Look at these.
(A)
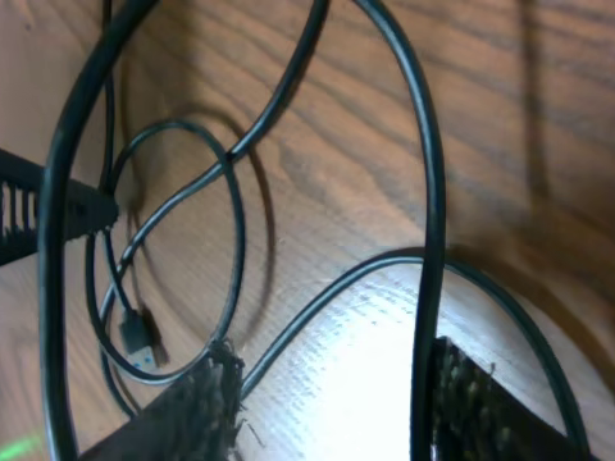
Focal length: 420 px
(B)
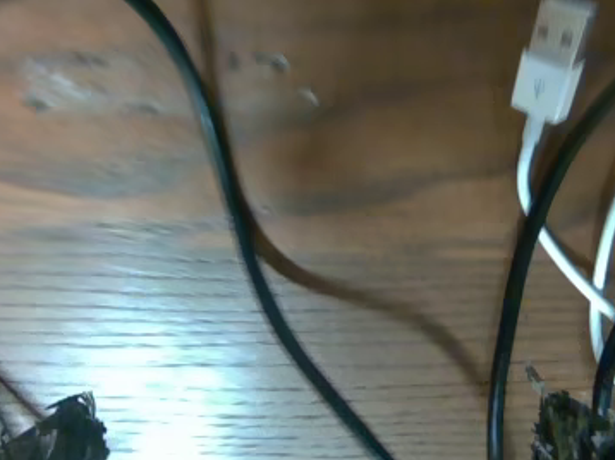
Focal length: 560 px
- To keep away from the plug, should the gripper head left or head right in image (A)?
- right
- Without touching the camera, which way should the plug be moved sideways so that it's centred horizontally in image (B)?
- left
